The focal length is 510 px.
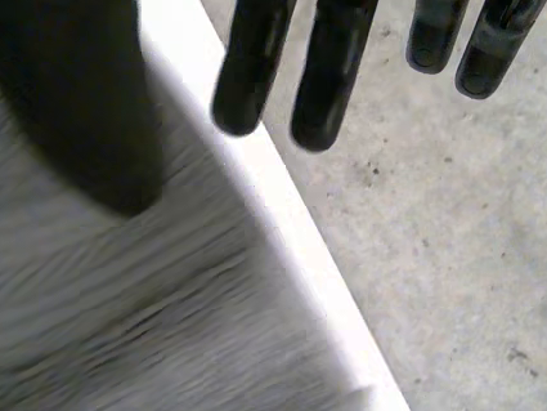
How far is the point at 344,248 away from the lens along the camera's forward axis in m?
0.49

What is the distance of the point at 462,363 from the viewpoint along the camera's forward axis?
44.2 centimetres

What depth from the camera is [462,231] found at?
449 mm

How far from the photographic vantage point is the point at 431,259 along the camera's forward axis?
458mm

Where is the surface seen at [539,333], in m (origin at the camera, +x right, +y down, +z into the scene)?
(0.223, 0.107, 0.419)

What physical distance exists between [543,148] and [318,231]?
21.4cm

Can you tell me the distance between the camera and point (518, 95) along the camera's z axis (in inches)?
17.22

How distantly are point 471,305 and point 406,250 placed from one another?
0.243 ft

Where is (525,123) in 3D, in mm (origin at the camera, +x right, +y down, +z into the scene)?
(219, -72, 434)

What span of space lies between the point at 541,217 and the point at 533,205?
0.01m

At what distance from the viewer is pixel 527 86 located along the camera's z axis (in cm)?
43.5

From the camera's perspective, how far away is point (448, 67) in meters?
0.46

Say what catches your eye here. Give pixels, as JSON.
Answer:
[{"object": "towel", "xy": [41, 372]}]

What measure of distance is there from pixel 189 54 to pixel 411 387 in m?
0.36

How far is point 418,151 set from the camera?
1.539 ft
